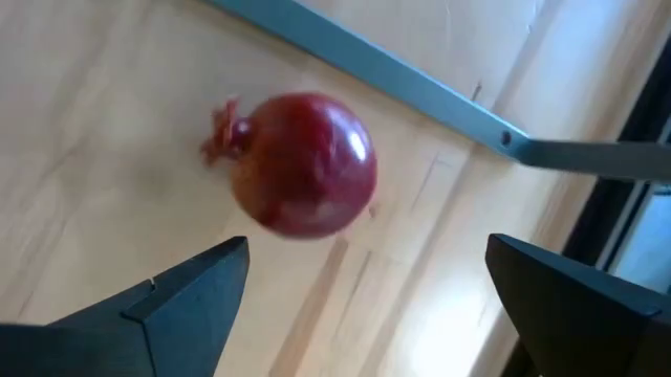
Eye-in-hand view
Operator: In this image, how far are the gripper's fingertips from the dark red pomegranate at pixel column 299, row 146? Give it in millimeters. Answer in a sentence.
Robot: The Euclidean distance from the gripper fingertips to the dark red pomegranate at pixel column 299, row 146 is 40 mm.
